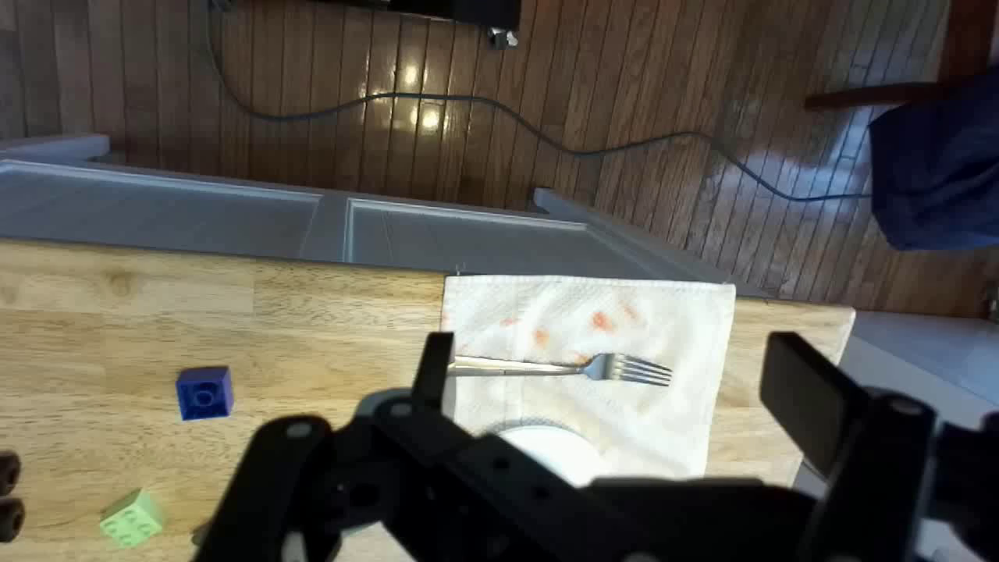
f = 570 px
the on-screen vertical direction for getting the blue block at pixel <203, 383> to the light green block at pixel <133, 517> is down
Horizontal centring requires the light green block at pixel <133, 517> to move toward the right.
Answer: to be horizontally centred in the photo, the blue block at pixel <203, 383> moves right.
